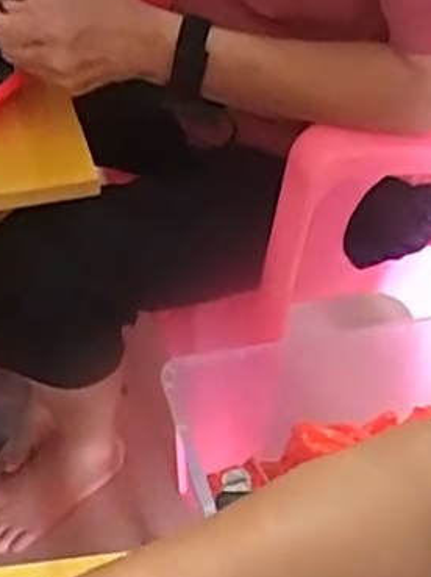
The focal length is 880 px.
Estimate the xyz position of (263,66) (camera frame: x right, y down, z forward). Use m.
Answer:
(0.034, -0.162, 0.689)

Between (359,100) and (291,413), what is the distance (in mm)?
269

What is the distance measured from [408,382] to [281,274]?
151 mm

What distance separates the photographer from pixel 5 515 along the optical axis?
972mm

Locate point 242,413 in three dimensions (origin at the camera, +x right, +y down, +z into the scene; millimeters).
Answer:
(25, 113, 788)

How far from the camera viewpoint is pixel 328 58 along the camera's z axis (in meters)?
0.683

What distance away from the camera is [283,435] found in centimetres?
80.4

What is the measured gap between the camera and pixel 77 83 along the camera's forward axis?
0.689 meters

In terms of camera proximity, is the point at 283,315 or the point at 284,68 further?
the point at 283,315

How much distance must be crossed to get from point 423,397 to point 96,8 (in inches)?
17.07

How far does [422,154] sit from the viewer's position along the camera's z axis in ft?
2.392

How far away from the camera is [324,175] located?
705 millimetres

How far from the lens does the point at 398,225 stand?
84.1 centimetres

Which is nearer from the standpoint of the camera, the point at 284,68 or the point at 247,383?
the point at 284,68

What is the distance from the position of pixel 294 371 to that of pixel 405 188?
188mm

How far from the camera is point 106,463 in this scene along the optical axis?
990 mm

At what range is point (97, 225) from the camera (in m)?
0.692

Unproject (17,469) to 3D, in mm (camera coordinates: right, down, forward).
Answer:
(-229, 210, 994)

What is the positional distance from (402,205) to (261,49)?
0.726 ft

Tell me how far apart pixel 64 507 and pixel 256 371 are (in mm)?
353

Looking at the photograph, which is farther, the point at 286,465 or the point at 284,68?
the point at 286,465
